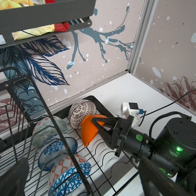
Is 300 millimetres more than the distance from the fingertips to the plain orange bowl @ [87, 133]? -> yes
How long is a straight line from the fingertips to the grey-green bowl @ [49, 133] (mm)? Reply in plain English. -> From the fingertips, the distance to the grey-green bowl @ [49, 133] comes to 253 millimetres.
